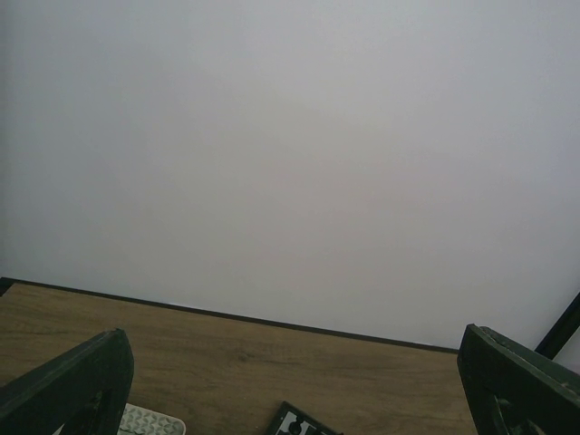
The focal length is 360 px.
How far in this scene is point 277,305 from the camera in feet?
2.32

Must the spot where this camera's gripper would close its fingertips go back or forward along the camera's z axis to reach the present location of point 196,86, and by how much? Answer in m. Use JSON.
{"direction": "forward", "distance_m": 0.422}

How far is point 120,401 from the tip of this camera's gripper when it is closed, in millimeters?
47

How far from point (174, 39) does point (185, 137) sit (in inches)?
5.34

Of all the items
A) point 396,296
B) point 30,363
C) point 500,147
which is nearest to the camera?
point 30,363

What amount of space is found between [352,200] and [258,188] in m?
0.17

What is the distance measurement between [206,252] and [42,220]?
0.26 m

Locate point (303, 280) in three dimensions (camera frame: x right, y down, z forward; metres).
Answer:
(0.018, 0.116, 0.691)

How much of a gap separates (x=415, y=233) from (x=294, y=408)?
384mm

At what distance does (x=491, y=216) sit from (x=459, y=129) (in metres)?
0.20

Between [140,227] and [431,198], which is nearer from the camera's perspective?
[140,227]

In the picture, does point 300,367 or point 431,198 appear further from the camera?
point 431,198

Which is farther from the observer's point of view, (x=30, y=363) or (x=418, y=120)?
(x=418, y=120)

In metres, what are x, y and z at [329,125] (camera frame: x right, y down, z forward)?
(0.058, -0.153, 0.572)

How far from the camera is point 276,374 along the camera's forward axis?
574mm

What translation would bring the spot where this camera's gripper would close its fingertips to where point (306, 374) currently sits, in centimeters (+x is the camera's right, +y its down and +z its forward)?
(2.1, 22.4, 49.9)

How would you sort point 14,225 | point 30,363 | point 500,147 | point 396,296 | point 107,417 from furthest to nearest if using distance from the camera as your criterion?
point 396,296 → point 500,147 → point 14,225 → point 30,363 → point 107,417

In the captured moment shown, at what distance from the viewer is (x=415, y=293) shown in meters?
0.75

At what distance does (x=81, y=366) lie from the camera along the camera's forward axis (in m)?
0.07

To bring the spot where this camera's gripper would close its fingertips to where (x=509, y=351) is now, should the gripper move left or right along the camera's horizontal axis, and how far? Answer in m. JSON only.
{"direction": "right", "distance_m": 0.045}

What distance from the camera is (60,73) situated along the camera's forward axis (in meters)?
0.48

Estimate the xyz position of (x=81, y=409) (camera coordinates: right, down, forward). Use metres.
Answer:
(-0.047, 0.041, 0.077)

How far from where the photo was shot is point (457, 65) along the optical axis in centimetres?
56.3

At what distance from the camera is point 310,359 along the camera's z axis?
24.75 inches

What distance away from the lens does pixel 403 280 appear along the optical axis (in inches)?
28.74

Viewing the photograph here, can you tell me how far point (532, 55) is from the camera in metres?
0.57

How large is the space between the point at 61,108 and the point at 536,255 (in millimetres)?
924
